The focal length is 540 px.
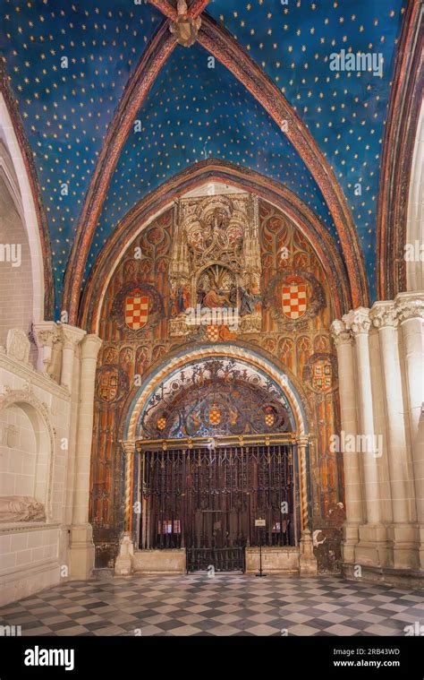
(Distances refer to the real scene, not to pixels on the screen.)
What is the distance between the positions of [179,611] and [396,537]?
4.17m

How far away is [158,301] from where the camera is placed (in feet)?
41.7

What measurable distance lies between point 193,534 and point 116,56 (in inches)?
379

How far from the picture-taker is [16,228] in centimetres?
1188

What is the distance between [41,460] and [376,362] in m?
6.53

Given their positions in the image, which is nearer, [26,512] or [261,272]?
[26,512]

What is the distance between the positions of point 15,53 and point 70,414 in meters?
6.57

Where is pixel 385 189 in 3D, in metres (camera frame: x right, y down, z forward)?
(3.29, -2.85, 10.34)

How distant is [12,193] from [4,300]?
7.32 feet

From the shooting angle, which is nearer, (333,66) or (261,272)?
(333,66)

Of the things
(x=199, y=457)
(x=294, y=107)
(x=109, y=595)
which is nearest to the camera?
(x=109, y=595)

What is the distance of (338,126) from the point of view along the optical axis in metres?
10.2

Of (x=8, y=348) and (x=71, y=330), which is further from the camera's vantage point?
(x=71, y=330)

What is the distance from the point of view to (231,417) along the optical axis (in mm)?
12367

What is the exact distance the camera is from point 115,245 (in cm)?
1262

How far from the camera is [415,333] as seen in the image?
32.3 feet

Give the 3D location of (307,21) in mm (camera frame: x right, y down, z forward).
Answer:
(1564, -5229, 8945)

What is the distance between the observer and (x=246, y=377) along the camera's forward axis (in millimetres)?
12555

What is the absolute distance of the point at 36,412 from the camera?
9594 mm

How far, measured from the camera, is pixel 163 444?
12000 millimetres

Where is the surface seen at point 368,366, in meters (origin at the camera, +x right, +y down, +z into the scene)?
(3.03, 0.52, 10.52)

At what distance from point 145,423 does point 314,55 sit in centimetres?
814

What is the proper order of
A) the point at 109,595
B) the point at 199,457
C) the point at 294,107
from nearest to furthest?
the point at 109,595 → the point at 294,107 → the point at 199,457
